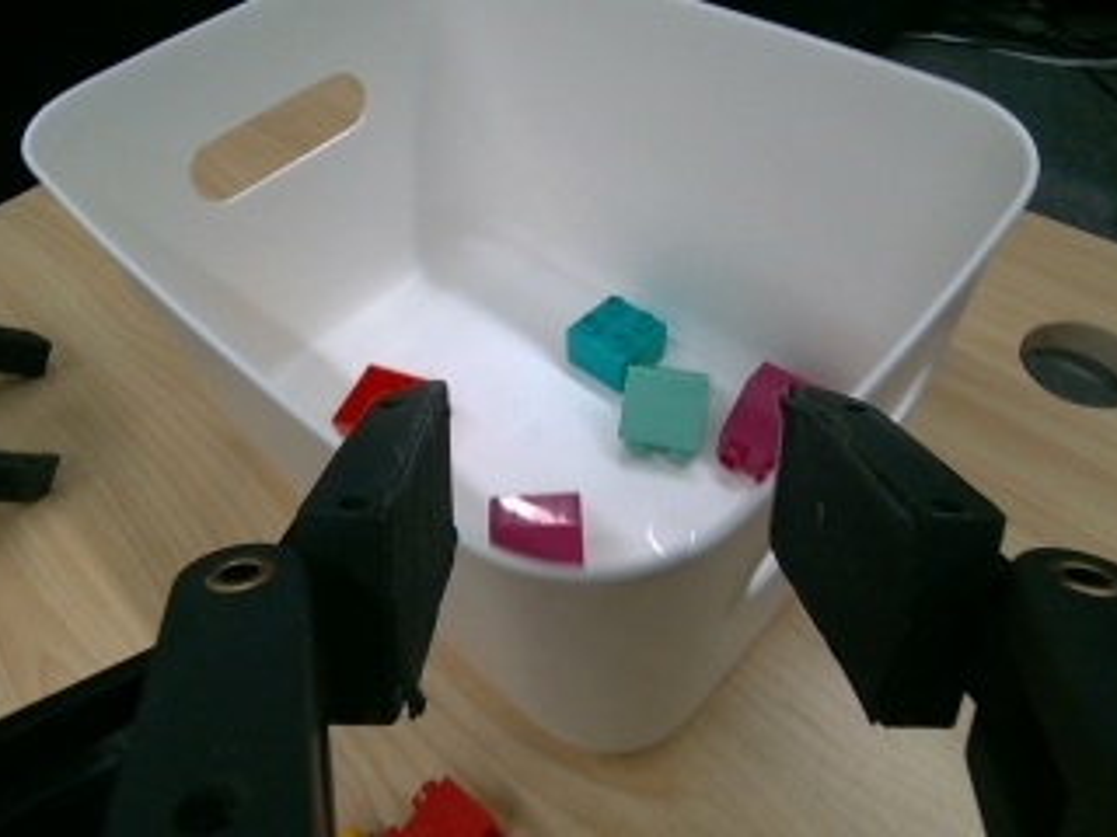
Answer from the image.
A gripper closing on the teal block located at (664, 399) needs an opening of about 0.03 meters.
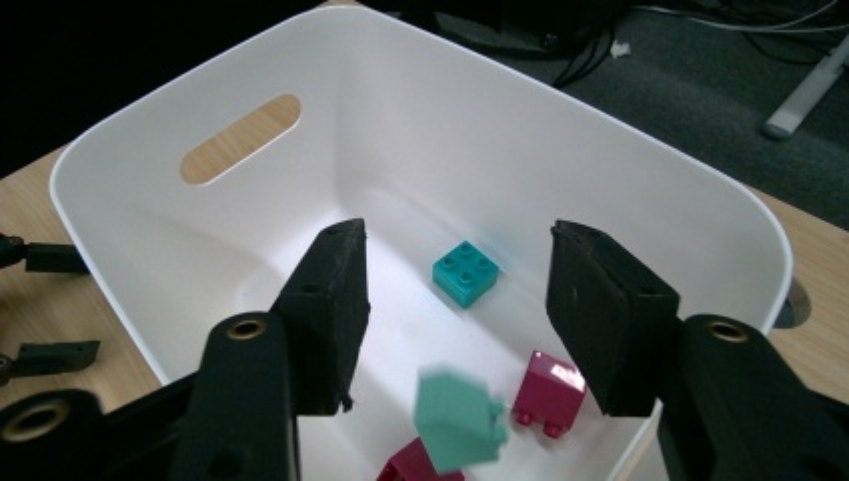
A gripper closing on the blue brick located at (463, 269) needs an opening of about 0.03 meters.
